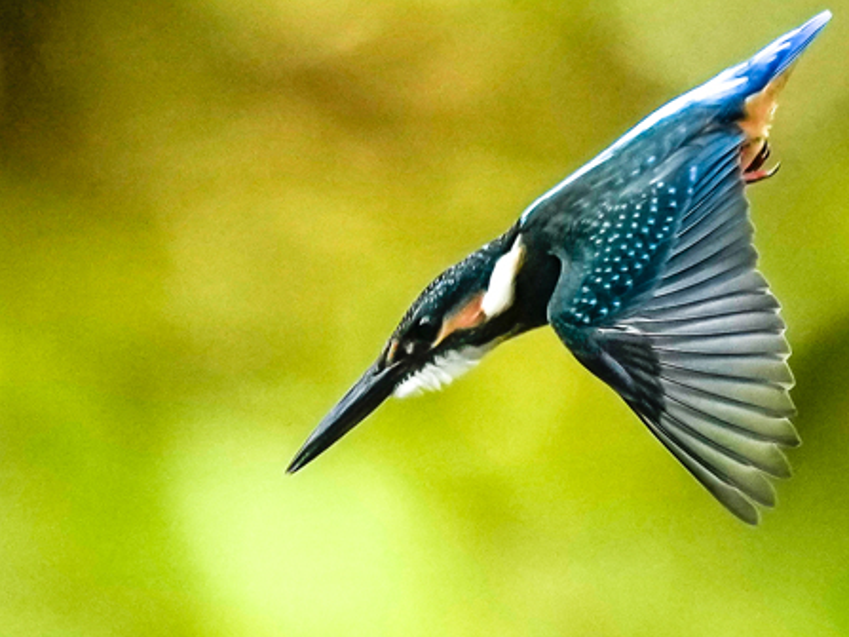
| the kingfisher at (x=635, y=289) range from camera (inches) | 22 |
